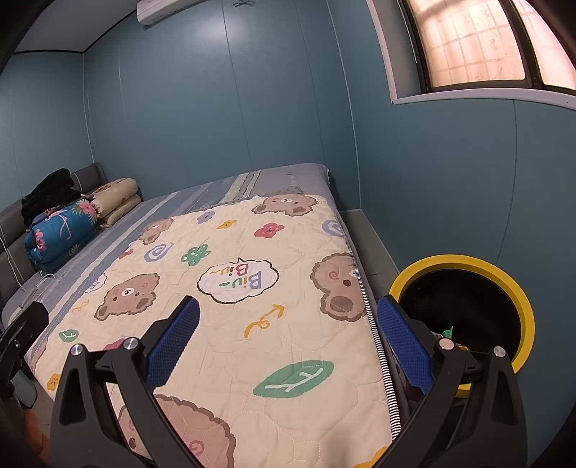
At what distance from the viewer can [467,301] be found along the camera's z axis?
316 mm

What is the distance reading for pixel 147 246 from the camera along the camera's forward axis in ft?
2.358

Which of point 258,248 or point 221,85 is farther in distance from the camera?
point 221,85

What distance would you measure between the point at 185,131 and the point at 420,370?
80.40 inches

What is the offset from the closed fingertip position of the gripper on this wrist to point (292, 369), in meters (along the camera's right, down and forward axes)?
(0.003, 0.144, 0.125)

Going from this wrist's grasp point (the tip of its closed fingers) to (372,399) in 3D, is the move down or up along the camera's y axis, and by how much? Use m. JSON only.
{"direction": "down", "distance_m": 0.153}

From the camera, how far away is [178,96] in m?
1.462

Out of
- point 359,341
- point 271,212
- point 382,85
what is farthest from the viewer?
point 382,85

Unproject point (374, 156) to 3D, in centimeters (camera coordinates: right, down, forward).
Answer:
(52.8, -48.1, 124.4)

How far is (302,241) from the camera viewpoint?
1.786 feet

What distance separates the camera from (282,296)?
0.393 meters

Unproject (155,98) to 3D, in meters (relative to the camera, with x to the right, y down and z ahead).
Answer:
(-1.214, -1.226, 1.447)

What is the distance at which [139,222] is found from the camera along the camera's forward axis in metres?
1.218

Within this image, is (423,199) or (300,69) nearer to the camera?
(423,199)

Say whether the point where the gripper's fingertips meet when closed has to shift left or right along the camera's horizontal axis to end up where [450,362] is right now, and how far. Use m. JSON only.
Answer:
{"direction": "right", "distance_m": 0.054}

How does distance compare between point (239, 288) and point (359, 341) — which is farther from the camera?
point (239, 288)

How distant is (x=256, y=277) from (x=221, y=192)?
1.054m

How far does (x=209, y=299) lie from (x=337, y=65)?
1.782 m

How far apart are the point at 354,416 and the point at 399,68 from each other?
115.4 centimetres

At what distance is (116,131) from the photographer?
5.134 ft

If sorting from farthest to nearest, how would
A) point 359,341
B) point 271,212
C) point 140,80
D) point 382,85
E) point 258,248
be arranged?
point 140,80 > point 382,85 > point 271,212 > point 258,248 > point 359,341

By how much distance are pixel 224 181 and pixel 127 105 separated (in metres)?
1.378

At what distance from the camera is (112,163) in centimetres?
171.7

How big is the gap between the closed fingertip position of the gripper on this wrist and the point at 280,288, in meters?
0.293

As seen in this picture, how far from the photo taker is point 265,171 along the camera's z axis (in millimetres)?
1668

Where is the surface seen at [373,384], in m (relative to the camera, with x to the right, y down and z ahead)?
(0.100, 0.180, 0.205)

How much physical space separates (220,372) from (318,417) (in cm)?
15.7
